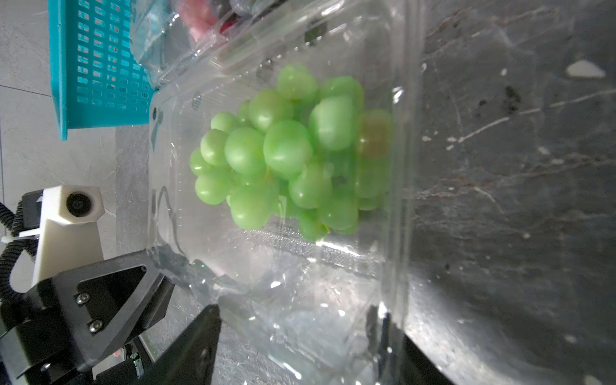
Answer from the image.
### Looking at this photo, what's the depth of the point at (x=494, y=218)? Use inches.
3.7 in

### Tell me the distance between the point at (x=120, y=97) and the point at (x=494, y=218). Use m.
0.400 m

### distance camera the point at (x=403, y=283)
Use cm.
11.6 cm

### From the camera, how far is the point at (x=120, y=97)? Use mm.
292 mm

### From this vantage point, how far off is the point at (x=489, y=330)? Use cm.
9.5 cm

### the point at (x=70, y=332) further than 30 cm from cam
Nope

